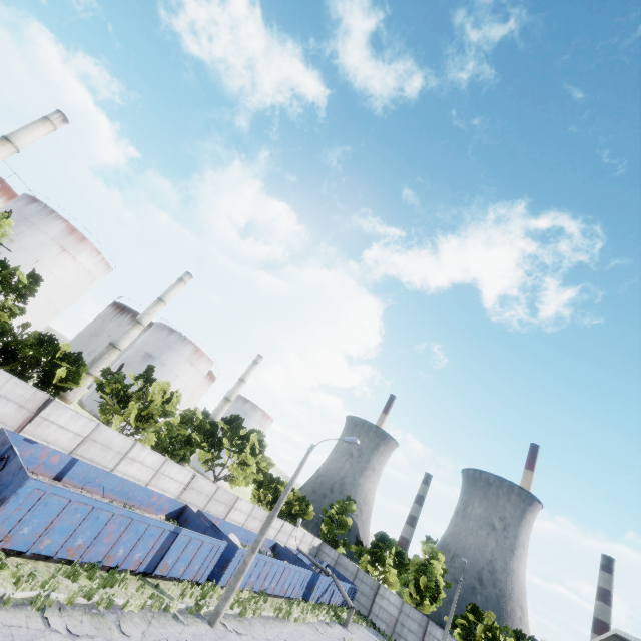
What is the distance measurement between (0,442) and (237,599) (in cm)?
1465

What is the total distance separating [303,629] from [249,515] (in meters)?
10.6

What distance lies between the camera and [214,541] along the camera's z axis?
17.5 metres

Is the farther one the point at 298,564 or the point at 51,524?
the point at 298,564

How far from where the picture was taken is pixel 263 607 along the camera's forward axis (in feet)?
67.1

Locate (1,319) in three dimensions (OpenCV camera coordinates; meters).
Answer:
(-19.77, -0.03, 19.86)

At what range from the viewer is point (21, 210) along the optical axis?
37.9 m

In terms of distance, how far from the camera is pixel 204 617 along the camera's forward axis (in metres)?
14.8

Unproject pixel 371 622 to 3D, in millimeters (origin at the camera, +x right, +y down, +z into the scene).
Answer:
(5326, 31799, 33750)

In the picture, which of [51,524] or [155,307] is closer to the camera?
[51,524]

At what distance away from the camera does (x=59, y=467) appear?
585 inches

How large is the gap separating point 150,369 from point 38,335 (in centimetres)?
741

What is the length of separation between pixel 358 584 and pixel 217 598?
28460mm

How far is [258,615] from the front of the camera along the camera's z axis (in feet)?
60.5

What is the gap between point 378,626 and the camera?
3519 centimetres

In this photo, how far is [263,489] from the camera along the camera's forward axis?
35.1 m

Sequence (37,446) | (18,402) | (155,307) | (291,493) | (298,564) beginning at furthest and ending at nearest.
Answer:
1. (155,307)
2. (291,493)
3. (298,564)
4. (18,402)
5. (37,446)

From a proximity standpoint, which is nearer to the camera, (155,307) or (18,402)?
(18,402)

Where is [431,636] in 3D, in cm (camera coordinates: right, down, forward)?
(1143, 3263, 3309)

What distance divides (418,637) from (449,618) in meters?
4.13

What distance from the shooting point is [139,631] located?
1115cm

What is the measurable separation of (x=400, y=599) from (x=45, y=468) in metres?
39.1

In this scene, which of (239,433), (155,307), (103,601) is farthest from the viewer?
(155,307)
